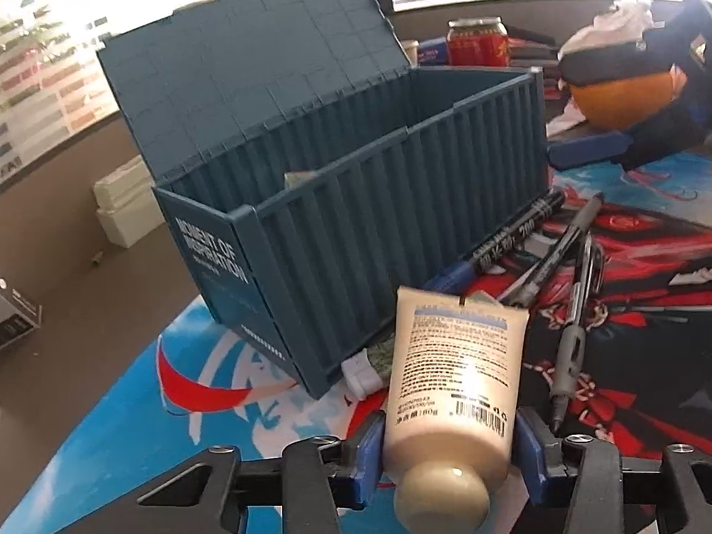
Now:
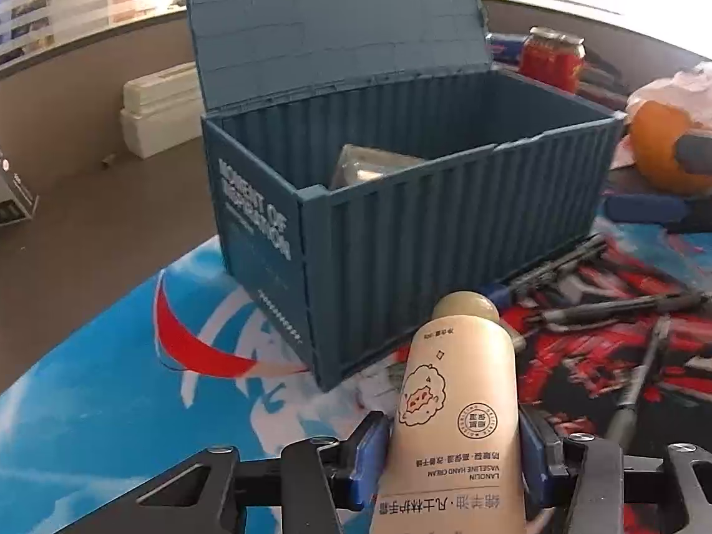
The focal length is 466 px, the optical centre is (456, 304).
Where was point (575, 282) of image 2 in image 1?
[539, 238]
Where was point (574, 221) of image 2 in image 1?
[525, 183]
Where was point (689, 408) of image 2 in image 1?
[681, 323]
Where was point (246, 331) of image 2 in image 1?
[239, 365]
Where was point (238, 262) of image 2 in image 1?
[221, 308]
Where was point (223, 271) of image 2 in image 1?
[212, 322]
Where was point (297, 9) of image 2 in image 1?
[212, 69]
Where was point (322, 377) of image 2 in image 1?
[309, 385]
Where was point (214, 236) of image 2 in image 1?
[198, 292]
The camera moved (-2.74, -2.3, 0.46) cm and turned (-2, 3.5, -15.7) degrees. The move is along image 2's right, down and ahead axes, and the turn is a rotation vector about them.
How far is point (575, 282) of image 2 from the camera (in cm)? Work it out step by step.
Match in image 1: (539, 238)
Lens distortion: small
Without the rotation = (539, 238) rotated by (2, -3.5, 15.7) degrees = (527, 243)
Disparity in x = 527 - 575 = -48 px
Pixels from centre = 527 - 456 = 71 px
Depth = (focal length * move right - pixels from centre * move ahead) / disparity = (466 * (-2.74) - 71 * 0.46) / (-48) = (-1276.84 - 32.66) / (-48) = -1309.5 / (-48) = 27.3 cm
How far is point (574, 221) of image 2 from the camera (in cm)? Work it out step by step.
Match in image 1: (525, 183)
Lens distortion: small
Without the rotation = (525, 183) rotated by (2, -3.5, 15.7) degrees = (529, 186)
Disparity in x = 529 - 574 = -45 px
Pixels from centre = 529 - 456 = 73 px
Depth = (focal length * move right - pixels from centre * move ahead) / disparity = (466 * (-2.74) - 73 * 0.46) / (-45) = (-1276.84 - 33.58) / (-45) = -1310.42 / (-45) = 29.1 cm
